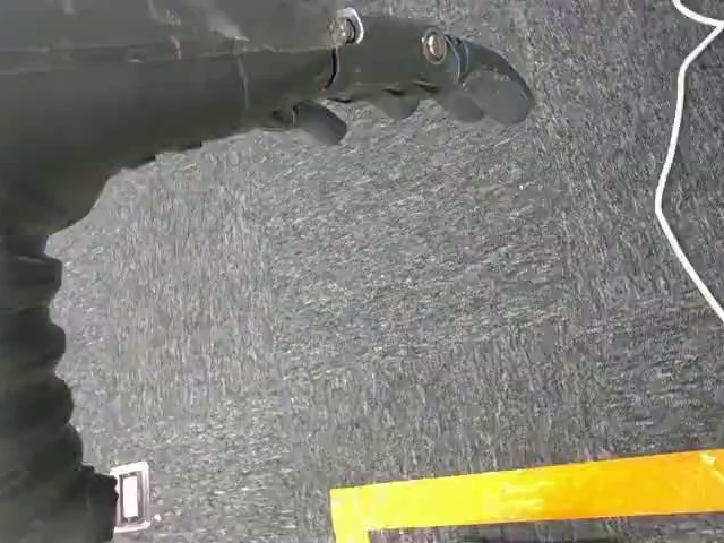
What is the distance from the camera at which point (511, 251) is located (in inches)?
26.94

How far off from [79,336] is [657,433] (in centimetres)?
145.3

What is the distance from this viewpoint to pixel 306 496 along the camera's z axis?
85.5cm

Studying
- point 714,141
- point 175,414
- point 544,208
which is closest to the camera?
point 714,141

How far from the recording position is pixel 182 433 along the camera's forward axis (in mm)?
1095

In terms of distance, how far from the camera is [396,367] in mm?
777

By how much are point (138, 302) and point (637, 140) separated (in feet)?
3.821

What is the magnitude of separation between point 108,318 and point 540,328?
1158mm

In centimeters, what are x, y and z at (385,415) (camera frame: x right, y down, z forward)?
(3.9, 23.1, 77.6)

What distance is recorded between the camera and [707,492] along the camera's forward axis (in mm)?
488

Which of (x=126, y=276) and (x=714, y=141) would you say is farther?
(x=126, y=276)

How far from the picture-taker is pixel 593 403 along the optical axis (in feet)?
1.904

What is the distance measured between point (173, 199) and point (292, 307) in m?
0.513

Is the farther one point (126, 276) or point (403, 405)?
point (126, 276)

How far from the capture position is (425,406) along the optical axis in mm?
732

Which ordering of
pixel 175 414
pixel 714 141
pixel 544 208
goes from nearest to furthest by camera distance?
pixel 714 141 < pixel 544 208 < pixel 175 414

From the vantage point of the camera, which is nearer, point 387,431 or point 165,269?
point 387,431

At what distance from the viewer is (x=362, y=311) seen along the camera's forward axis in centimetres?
83.8

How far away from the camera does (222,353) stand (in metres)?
1.052

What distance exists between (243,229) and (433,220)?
465 millimetres

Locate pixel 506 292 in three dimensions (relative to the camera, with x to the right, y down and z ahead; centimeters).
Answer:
(20.7, 3.0, 67.9)

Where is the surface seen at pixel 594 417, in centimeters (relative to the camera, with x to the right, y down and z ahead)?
(29.2, 18.5, 57.7)

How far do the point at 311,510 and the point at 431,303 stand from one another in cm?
42.0
